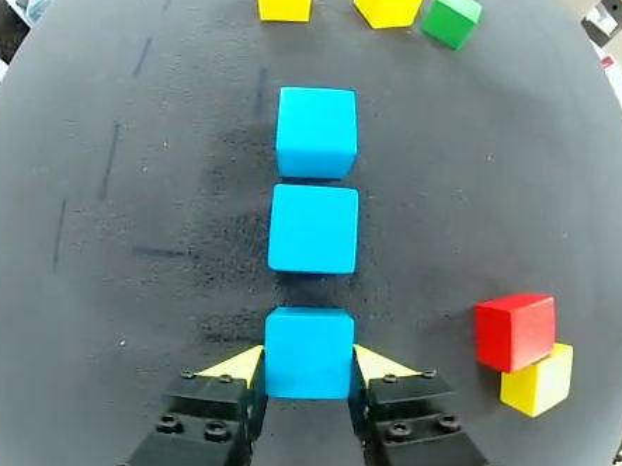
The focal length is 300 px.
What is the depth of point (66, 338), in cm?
11.9
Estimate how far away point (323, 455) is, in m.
0.116
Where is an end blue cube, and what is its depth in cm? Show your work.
Position in the image: (309, 353)
Opposite edges: (264, 353), (353, 353)
Size in pixels = 353 - 264 = 89 px
True size ~ 3.0 cm
Distance from the camera = focal length * true size / size in pixels = 300 * 3.0 / 89 = 10.1 cm
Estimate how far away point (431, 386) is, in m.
0.069
